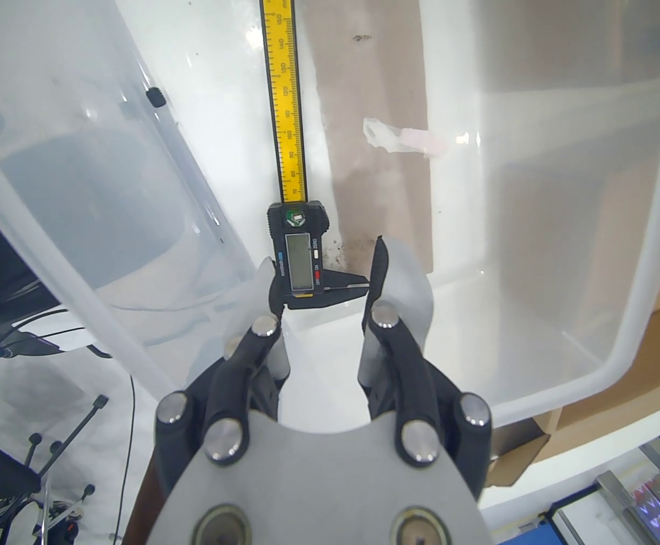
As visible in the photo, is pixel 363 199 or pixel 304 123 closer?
pixel 304 123

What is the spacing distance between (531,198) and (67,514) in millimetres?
3104

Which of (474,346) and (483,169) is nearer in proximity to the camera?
(483,169)

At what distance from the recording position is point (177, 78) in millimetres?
122

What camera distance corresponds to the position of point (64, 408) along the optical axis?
118.3cm

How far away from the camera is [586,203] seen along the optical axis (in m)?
0.11

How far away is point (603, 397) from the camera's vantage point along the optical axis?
0.692 ft

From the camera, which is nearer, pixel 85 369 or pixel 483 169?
pixel 483 169

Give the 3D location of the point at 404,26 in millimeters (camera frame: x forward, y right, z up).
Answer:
(120, 38, 123)

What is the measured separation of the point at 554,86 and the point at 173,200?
189 mm

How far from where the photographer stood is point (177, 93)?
0.12m

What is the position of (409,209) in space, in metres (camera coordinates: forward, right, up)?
(0.167, 0.051, 0.041)

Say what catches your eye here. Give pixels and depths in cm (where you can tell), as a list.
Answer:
- clear plastic bin (629, 325)
- caliper (297, 259): 15.6 cm

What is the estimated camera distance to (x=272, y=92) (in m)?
0.12

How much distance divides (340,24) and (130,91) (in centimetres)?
10.9

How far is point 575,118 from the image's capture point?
97mm

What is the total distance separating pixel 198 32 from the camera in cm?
11.4
